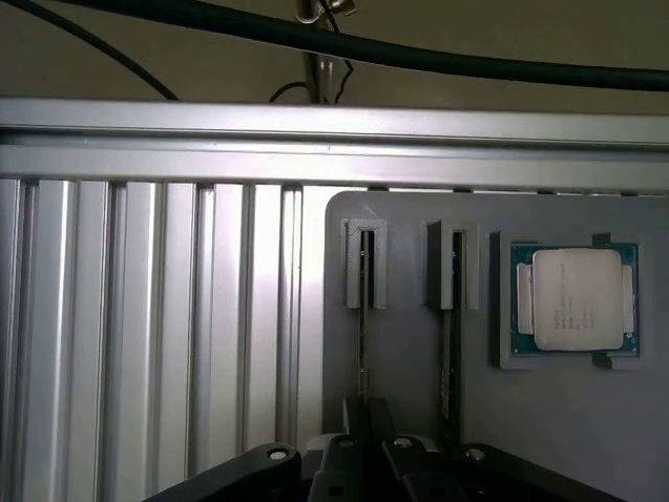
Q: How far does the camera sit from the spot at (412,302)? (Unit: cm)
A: It's 18.4 centimetres away.
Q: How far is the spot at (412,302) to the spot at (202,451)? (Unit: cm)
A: 11.5 centimetres or so.
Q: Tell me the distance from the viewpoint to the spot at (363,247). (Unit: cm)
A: About 16.2 centimetres.
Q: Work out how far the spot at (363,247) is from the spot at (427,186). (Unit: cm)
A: approx 5.4 centimetres
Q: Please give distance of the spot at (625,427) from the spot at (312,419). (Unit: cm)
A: They're about 14.0 centimetres apart.
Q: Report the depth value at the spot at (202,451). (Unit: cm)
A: I'd estimate 18.2 centimetres.
